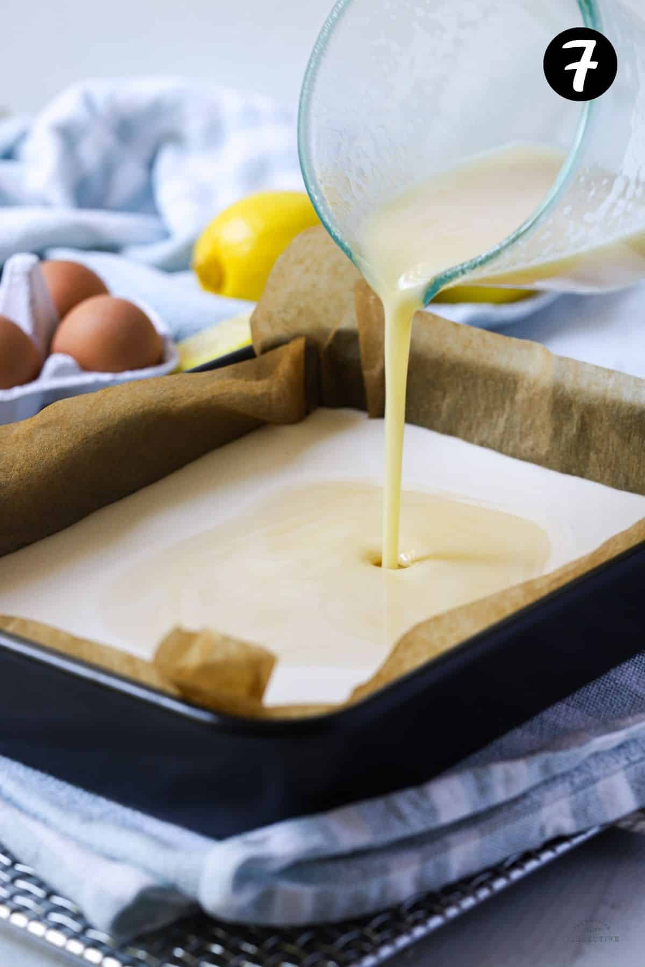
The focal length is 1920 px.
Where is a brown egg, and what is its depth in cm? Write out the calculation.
Location: (108, 336)
Edge pixels: (57, 329), (163, 343)
Apparent size = sqrt((163 - 57)^2 + (343 - 329)^2) = 107 px
True size: about 4.8 cm
Depth = focal length * true size / apparent size = 1920 * 4.8 / 107 = 86.1 cm
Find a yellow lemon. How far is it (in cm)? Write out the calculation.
Location: (250, 242)
Edge pixels: (202, 285), (303, 193)
Apparent size = sqrt((303 - 202)^2 + (285 - 193)^2) = 137 px
True size: about 7.1 cm
Depth = focal length * true size / apparent size = 1920 * 7.1 / 137 = 99.5 cm
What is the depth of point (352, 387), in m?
0.812
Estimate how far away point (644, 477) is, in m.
0.731
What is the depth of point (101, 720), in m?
0.566
